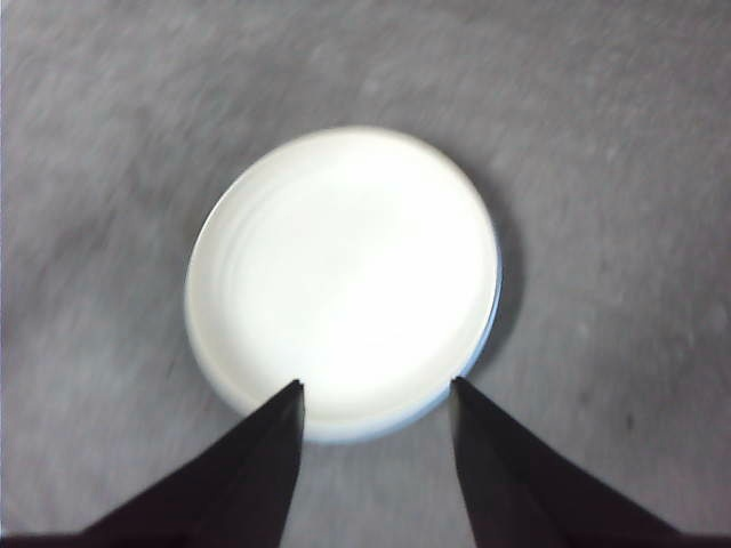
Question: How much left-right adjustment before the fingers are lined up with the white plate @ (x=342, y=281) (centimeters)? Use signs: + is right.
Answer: -2

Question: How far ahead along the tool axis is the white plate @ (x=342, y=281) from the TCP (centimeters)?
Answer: 22

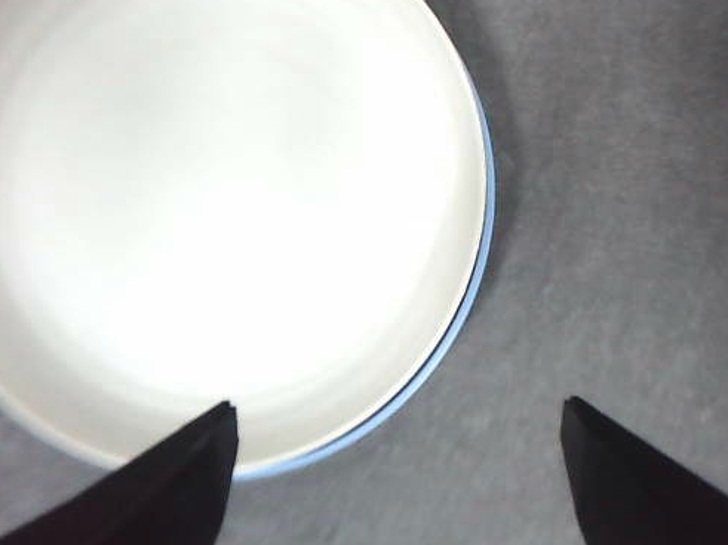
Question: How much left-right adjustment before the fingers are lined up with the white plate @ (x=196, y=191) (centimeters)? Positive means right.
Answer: -8

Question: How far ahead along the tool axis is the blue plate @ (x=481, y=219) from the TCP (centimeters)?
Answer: 12

